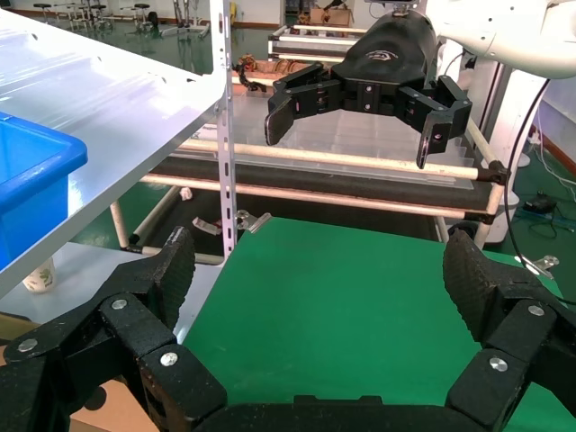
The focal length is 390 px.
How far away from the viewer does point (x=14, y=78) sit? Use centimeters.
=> Roughly 53 centimeters.
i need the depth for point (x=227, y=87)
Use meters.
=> Roughly 0.61 meters.
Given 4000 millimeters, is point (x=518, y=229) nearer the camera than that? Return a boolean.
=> True
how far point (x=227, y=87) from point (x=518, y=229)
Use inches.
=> Roughly 92 inches.
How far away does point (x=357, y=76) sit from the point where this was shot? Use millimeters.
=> Roughly 304 millimeters.
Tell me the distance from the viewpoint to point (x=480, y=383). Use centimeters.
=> Roughly 8 centimeters.
